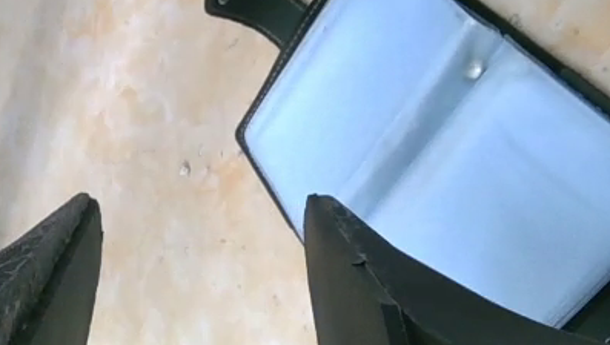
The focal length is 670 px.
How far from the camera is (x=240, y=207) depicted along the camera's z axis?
0.285 m

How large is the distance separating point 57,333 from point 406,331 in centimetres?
5.8

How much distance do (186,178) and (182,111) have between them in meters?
0.036

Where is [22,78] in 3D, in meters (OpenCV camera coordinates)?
(-0.232, -0.076, 0.518)

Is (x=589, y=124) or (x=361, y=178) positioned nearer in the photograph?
(x=589, y=124)

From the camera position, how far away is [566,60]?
0.188 m

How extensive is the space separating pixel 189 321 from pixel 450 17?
179 millimetres

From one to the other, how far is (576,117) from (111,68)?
11.56 inches

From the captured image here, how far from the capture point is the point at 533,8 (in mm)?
196

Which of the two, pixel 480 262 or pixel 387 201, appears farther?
pixel 387 201

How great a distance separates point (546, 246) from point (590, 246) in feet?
0.037

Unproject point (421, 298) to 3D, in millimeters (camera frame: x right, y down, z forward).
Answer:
(15, 16, 90)

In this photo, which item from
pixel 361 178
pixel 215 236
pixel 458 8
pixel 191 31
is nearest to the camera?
pixel 458 8

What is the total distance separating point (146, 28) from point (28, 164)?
0.179m

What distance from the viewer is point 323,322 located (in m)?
0.130

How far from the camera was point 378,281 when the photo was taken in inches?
3.78

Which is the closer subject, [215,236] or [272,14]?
[272,14]

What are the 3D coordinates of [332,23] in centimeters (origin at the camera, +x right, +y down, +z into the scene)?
(1.0, -5.4, 24.1)

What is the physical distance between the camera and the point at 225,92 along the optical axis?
304 mm

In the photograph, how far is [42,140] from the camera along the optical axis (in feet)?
1.524

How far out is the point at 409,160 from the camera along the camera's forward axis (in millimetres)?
211

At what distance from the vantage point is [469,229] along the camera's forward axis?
0.194 metres

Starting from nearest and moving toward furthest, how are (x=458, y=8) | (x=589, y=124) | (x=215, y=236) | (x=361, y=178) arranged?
(x=589, y=124), (x=458, y=8), (x=361, y=178), (x=215, y=236)
